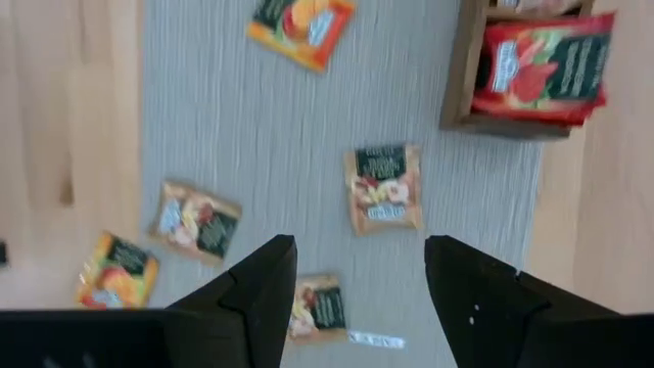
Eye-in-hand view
For the wooden tray at (472, 76) to get to the orange packet at (304, 28), it must be dragged across the image to the left.
The side of the image the grey-brown tea packet at (385, 189) must move toward to reach the red tea packet at (547, 65) is the right.
Sliding the wooden tray at (472, 76) over to the grey-brown tea packet at (385, 189) would move it in the image in this vertical direction: down.
The vertical direction in the picture that takes the grey-brown tea packet at (385, 189) to the red tea packet at (547, 65) is up.
Considering only the image's vertical axis, the way the orange packet at (304, 28) lies from the grey-brown tea packet at (385, 189) is up.
